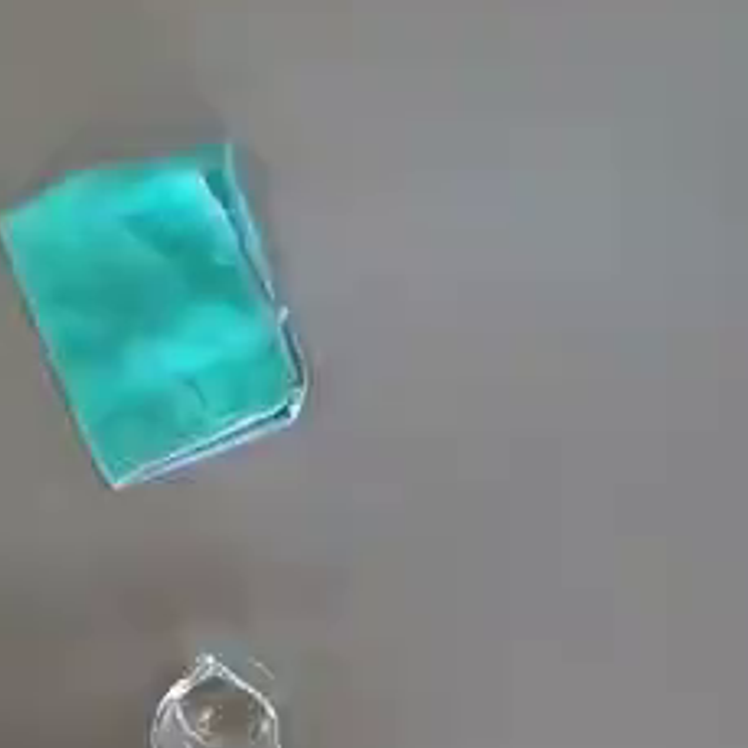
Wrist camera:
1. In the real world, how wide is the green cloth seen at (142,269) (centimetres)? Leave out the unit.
11.6
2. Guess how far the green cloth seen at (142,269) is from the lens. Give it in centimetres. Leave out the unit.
61.2
